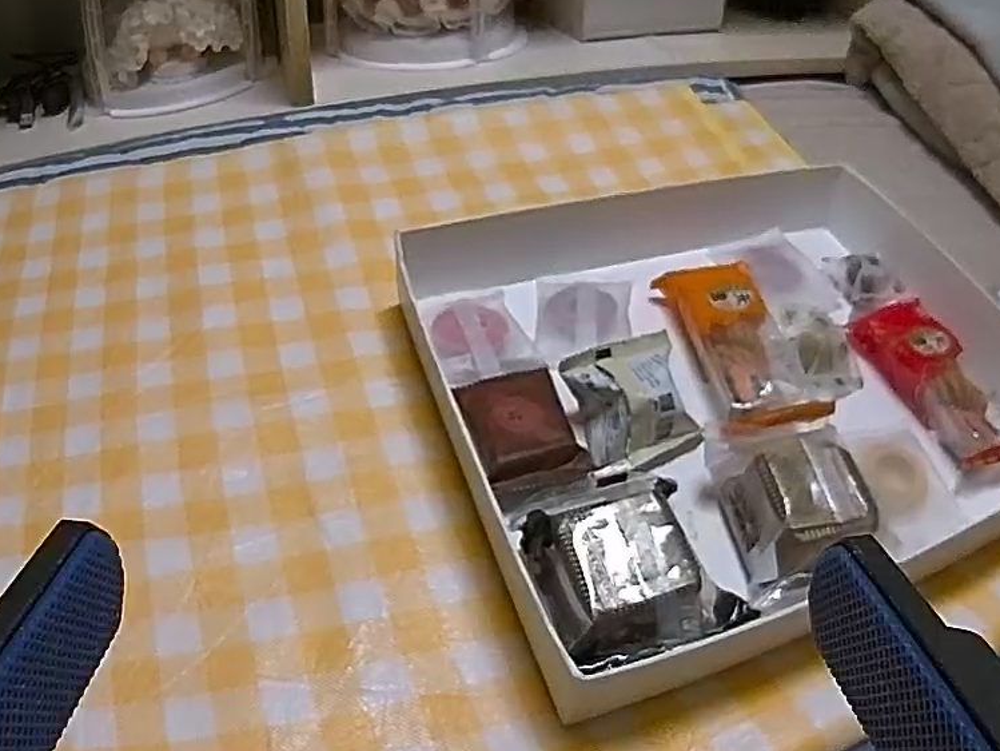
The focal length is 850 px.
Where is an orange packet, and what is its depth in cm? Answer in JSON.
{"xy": [724, 334], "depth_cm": 42.7}
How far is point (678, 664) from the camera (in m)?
0.280
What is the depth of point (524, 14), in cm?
84.2
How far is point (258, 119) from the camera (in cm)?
63.2
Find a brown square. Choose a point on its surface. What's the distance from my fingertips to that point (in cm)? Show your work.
Where the fingertips would meet: at (462, 517), depth ~ 13.1 cm
Brown square: at (524, 428), depth ~ 39.5 cm
Ahead = object depth - fingertip depth = 39.5 - 13.1 = 26.4 cm
Right of the fingertips ~ 2.9 cm
Down from the fingertips ~ 2.7 cm
Total distance = sqrt(ahead**2 + right**2 + down**2) = sqrt(26.4**2 + 2.9**2 + 2.7**2) = 26.7 cm
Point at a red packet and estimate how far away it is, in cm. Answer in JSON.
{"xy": [944, 388], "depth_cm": 39.7}
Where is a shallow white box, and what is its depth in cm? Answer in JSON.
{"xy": [606, 214], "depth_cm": 49.1}
